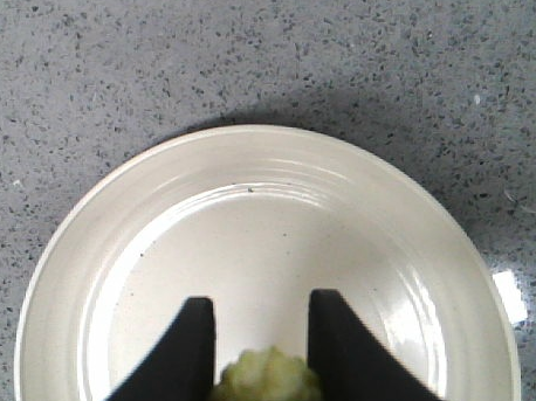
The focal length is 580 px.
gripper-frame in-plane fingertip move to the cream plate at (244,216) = left: 0.005 meters and down: 0.031 meters
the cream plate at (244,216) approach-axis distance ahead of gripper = 0.126 meters
